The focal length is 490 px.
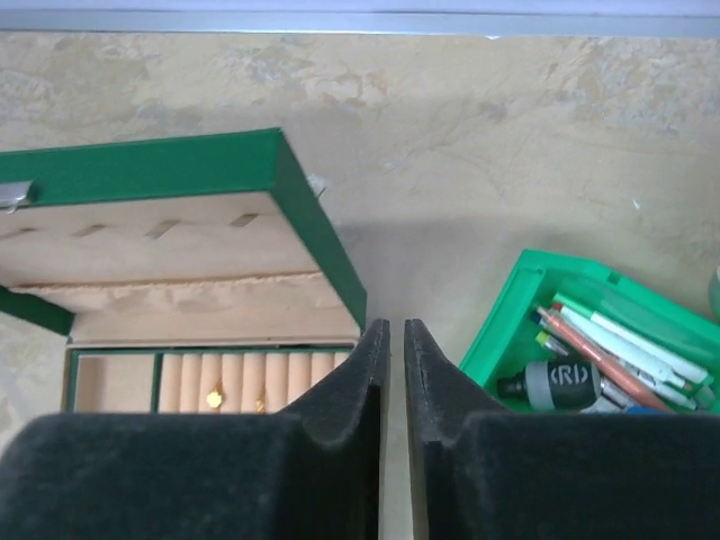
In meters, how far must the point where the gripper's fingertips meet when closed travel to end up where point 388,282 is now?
0.243

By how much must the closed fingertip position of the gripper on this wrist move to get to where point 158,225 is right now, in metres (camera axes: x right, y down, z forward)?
(-0.106, -0.039, 0.091)

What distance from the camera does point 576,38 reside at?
393 mm

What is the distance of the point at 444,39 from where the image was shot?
0.418 metres

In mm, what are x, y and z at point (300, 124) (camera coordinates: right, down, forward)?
(-50, -127, 433)

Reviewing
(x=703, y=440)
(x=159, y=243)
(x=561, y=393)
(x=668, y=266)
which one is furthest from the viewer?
(x=668, y=266)

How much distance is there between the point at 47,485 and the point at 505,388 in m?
0.330

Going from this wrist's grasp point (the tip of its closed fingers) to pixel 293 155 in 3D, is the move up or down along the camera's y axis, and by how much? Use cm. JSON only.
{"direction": "up", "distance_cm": 6.4}

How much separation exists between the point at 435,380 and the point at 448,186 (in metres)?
0.320

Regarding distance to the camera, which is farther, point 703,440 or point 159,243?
point 159,243

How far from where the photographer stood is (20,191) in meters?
0.202

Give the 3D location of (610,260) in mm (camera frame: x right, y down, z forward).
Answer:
(191, -7, 357)

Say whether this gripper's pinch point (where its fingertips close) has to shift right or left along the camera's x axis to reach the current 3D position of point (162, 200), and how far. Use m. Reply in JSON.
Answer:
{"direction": "left", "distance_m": 0.089}

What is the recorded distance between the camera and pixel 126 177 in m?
0.199

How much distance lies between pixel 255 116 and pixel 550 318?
30.4 cm

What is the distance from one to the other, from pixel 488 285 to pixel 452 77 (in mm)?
180

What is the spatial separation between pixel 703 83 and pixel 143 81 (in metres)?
0.488

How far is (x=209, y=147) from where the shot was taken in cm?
19.4

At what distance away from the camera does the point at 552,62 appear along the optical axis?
0.394 m

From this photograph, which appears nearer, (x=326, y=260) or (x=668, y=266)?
(x=326, y=260)

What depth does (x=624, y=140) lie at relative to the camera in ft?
1.215

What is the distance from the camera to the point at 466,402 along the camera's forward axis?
0.268ft

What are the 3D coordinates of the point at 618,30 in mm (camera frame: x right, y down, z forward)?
(213, -197, 386)

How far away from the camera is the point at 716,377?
12.84 inches

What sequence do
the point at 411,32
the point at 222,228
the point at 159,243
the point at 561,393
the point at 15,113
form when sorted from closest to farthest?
1. the point at 222,228
2. the point at 159,243
3. the point at 561,393
4. the point at 411,32
5. the point at 15,113

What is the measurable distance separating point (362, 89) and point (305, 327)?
21.8 centimetres

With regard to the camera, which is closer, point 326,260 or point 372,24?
point 326,260
